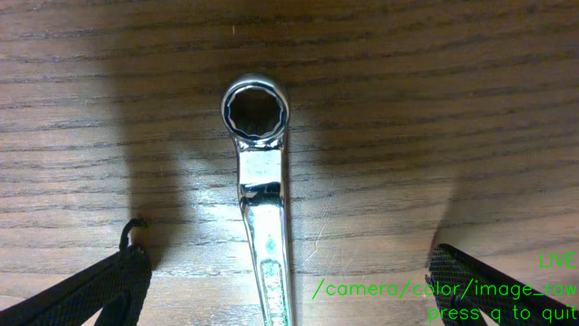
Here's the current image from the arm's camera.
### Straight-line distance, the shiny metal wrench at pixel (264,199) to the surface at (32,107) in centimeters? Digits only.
6.2

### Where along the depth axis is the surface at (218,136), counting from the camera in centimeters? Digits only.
7.7

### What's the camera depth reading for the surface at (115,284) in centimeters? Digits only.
7.7

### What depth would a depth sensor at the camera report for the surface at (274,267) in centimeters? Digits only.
8.3

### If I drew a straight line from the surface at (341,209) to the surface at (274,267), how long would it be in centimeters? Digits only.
2.6

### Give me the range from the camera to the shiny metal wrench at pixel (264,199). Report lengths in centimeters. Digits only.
7.2

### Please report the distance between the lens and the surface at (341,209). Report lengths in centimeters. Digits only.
8.8

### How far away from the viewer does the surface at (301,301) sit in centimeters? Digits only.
10.8

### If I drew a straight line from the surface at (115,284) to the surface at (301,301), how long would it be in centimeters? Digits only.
6.3

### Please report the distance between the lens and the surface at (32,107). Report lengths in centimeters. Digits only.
7.2

